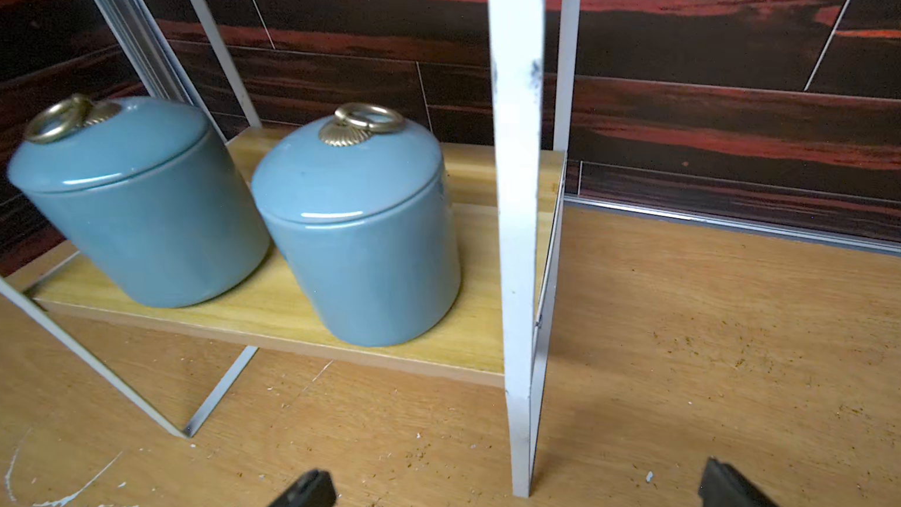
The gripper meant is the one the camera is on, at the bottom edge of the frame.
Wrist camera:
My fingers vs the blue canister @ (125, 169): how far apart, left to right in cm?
16.3 cm left.
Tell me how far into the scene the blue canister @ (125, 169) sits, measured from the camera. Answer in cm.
The camera is 16.5 cm from the blue canister @ (125, 169).
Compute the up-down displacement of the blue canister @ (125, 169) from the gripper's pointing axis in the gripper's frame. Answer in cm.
Target offset 4.8 cm up.
